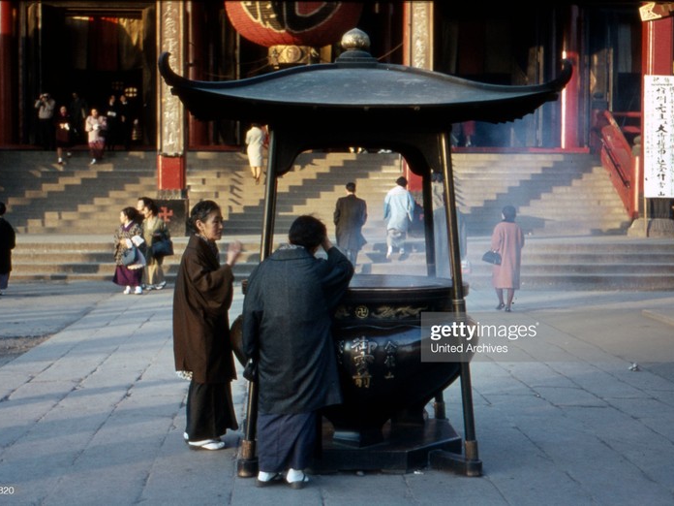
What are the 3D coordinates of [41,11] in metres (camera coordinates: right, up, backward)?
(-7.75, 6.33, -25.49)

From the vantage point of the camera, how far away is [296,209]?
66.6 feet

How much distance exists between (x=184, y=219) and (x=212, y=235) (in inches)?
541

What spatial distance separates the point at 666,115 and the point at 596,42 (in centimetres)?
706

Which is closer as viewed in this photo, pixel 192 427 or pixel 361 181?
pixel 192 427

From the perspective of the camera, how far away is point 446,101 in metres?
5.57

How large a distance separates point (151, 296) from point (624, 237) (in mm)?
9606

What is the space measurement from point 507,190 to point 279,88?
15986 mm

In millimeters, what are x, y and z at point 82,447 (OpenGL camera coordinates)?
(-1577, -1205, -6035)

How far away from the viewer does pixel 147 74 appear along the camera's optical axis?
26.9 m

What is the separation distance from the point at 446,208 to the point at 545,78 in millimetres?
20566

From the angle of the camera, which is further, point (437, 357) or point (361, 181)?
point (361, 181)

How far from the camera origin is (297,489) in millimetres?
5244

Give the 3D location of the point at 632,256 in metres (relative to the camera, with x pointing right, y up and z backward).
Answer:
(5.12, -0.06, -16.76)

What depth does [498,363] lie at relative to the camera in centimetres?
905

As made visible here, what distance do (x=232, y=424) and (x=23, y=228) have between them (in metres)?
15.0

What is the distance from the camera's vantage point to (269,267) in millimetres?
5319

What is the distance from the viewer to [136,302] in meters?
13.5

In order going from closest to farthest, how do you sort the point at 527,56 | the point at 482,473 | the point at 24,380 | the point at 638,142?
the point at 482,473, the point at 24,380, the point at 638,142, the point at 527,56

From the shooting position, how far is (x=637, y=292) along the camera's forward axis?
606 inches

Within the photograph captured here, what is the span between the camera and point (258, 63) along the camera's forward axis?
86.6 ft

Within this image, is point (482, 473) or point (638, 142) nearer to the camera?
point (482, 473)

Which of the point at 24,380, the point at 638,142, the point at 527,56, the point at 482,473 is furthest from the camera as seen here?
the point at 527,56
